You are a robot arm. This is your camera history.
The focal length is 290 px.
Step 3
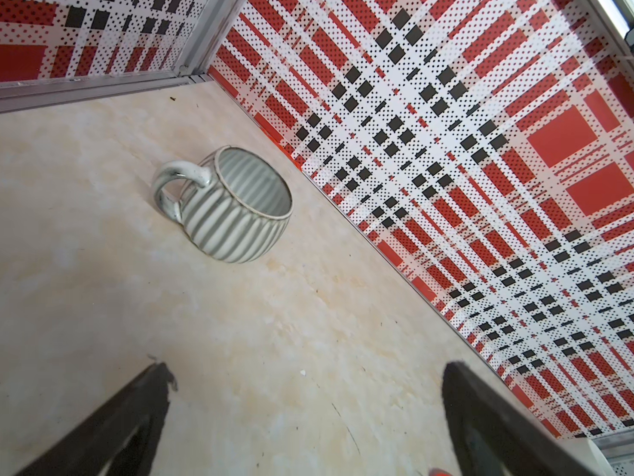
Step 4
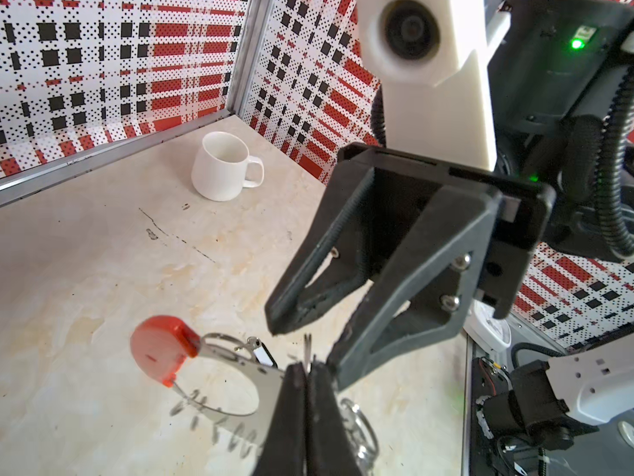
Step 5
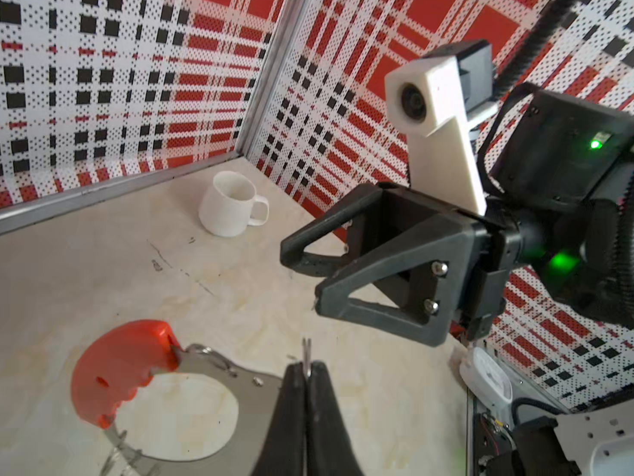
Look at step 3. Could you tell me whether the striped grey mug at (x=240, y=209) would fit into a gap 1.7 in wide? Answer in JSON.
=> {"result": false}
